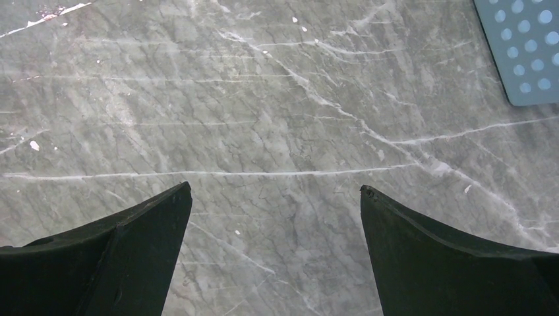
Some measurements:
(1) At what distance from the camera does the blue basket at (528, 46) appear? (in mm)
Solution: 208 mm.
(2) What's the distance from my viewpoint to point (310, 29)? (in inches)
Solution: 9.2 in.
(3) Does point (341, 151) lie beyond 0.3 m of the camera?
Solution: No.
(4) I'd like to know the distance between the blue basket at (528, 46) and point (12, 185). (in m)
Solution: 0.405 m.
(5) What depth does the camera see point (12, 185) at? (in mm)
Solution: 221 mm.
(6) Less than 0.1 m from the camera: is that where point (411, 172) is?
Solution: No.
